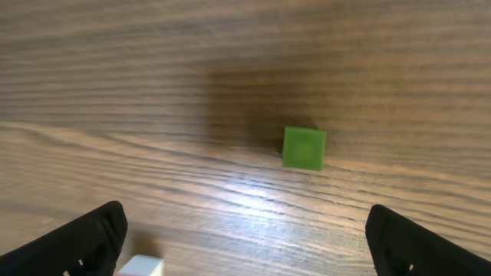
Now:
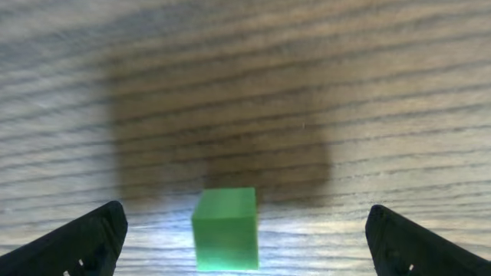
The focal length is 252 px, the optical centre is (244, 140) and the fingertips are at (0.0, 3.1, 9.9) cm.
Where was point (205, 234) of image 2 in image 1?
[291, 141]
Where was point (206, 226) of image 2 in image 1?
[293, 136]
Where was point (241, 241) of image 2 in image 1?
[313, 149]
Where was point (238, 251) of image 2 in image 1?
[310, 157]
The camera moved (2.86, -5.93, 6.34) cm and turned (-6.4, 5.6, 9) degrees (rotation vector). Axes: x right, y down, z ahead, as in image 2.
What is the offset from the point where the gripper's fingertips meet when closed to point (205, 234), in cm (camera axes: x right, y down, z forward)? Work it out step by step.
Same point in image 1: (291, 141)
Lens distortion: small
With the camera's turn undone = (291, 141) rotated by (6.4, -5.6, -9) degrees = (264, 108)
Disparity in y = 108 − 234 = -126 px
Pixels from centre = 108 − 140 = -32 px
Depth = (focal length × move down − pixels from centre × move ahead) / disparity = (252 × (-5.93) − (-32) × 6.34) / (-126) = (-1494.36 − (-202.88)) / (-126) = -1291.48 / (-126) = 10.2 cm
Right of the camera = (x − centre x) × depth / focal length = (205 − 244) × 10.2 / 252 = -1.6 cm
Down from the camera = (y − centre y) × depth / focal length = (234 − 140) × 10.2 / 252 = 3.8 cm
From the fingertips = (right, down, depth) − fingertips = (-1.6, 3.8, 10.2) − (0.0, 3.1, 9.9) = (-1.6, 0.7, 0.3) cm
Between the fingers? yes
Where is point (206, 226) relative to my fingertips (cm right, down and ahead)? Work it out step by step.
Same point in image 1: (293, 136)
Lens distortion: small
With the camera's turn undone = (293, 136) rotated by (6.4, -5.6, -9) degrees = (265, 102)
Disparity in y = 102 − 226 = -124 px
Pixels from centre = 102 − 140 = -38 px
Depth = (focal length × move down − pixels from centre × move ahead) / disparity = (252 × (-5.93) − (-38) × 6.34) / (-124) = (-1494.36 − (-240.92)) / (-124) = -1253.44 / (-124) = 10.1 cm
Right of the camera = (x − centre x) × depth / focal length = (206 − 244) × 10.1 / 252 = -1.5 cm
Down from the camera = (y − centre y) × depth / focal length = (226 − 140) × 10.1 / 252 = 3.4 cm
From the fingertips = (right, down, depth) − fingertips = (-1.5, 3.4, 10.1) − (0.0, 3.1, 9.9) = (-1.5, 0.3, 0.2) cm
Between the fingers? yes
